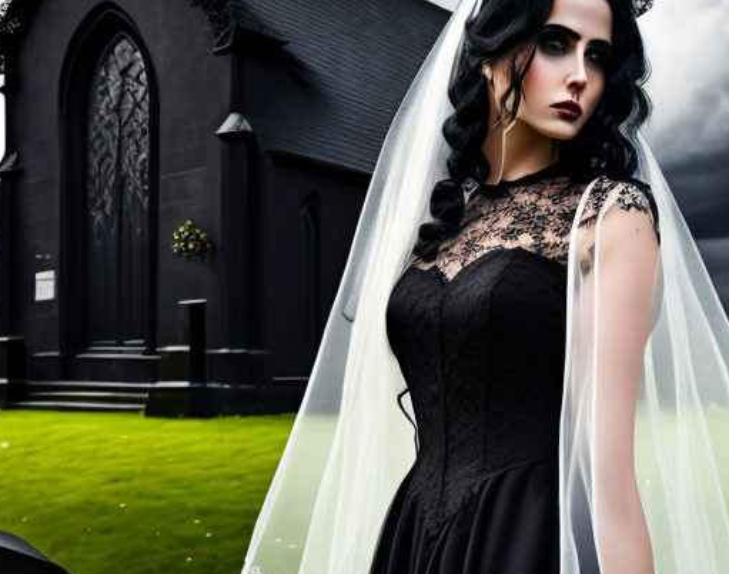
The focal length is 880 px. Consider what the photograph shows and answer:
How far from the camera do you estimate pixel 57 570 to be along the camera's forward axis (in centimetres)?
219

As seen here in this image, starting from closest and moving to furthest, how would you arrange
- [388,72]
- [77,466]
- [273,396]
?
[77,466] < [273,396] < [388,72]

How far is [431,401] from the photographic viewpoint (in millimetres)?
2235

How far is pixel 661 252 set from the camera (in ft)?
6.92

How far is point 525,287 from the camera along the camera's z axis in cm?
201

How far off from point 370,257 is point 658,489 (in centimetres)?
107

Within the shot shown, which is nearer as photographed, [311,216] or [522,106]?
[522,106]

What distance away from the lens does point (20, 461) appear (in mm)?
7375

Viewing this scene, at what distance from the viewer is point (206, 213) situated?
48.5 ft

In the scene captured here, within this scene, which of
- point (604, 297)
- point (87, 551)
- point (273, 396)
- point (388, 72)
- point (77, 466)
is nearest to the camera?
point (604, 297)

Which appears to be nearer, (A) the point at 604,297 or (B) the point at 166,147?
(A) the point at 604,297

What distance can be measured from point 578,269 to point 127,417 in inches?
490

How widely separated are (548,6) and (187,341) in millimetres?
12020

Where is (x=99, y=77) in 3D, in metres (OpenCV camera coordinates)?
(-5.15, -4.10, 17.55)

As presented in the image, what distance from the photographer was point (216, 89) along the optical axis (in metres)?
14.9

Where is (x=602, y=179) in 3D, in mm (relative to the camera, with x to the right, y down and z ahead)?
(554, -250, 1994)

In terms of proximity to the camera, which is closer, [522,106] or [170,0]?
[522,106]

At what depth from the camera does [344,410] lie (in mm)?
2736

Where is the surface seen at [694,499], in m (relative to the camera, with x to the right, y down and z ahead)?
(0.80, 0.52, 2.12)

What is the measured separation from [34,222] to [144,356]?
13.7 feet

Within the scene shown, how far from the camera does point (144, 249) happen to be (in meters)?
16.4

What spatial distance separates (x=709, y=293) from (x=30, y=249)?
17.3 m

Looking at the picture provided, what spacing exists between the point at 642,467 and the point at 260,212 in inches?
504
